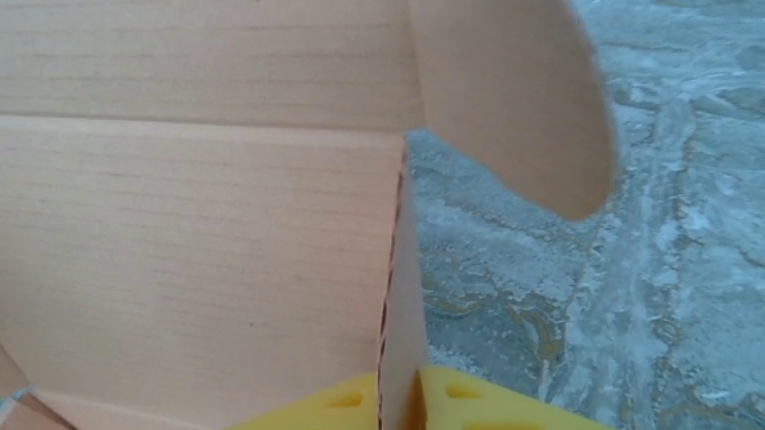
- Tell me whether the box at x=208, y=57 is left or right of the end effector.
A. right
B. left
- B
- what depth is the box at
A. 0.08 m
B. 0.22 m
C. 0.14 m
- A
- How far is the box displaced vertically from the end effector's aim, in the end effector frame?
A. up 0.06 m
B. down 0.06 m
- A
